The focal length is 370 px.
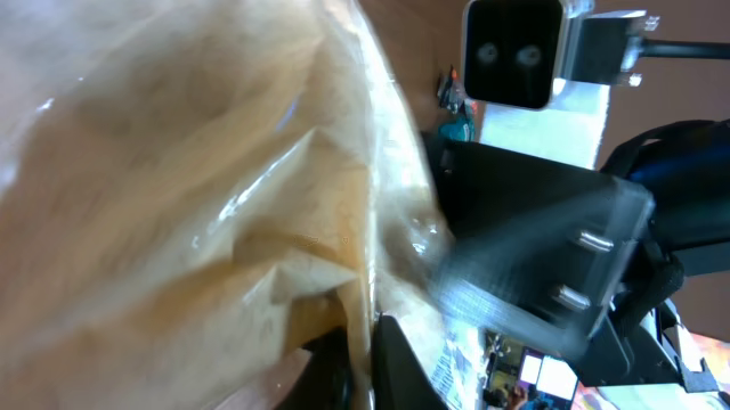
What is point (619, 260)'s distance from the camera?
0.393 ft

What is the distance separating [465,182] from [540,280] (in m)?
0.049

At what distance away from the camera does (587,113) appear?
14.9 centimetres

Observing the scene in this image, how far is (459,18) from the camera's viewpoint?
651 millimetres

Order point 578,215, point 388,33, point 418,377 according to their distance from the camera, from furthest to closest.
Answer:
point 388,33
point 578,215
point 418,377

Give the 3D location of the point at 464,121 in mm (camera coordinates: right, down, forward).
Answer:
(186, -161, 701)

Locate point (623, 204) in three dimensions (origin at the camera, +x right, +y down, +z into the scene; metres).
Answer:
(0.079, 0.000, 0.113)

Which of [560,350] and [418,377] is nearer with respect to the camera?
[418,377]

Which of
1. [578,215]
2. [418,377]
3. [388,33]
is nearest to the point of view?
[418,377]

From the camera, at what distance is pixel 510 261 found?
0.125 m

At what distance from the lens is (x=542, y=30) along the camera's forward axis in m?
0.136

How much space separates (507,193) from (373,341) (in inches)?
3.34

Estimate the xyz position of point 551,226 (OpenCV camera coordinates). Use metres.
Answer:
(0.060, 0.007, 0.120)

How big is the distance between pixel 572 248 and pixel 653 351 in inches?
5.57

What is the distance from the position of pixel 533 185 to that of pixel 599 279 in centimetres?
3.8

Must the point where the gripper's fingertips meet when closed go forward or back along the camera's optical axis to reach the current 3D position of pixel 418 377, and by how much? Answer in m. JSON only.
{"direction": "back", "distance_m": 0.032}

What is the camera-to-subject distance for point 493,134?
0.539 feet

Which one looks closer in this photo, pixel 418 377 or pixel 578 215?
pixel 418 377

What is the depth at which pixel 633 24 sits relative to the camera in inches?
5.28

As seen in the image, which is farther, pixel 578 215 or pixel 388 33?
pixel 388 33

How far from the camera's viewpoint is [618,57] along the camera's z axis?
5.40 inches

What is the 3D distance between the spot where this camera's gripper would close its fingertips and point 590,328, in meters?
0.083

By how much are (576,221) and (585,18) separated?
76mm

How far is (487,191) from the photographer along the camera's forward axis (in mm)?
146

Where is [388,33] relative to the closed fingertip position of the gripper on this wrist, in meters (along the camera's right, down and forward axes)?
(0.028, -0.249, 0.366)

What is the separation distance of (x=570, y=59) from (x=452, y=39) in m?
0.564
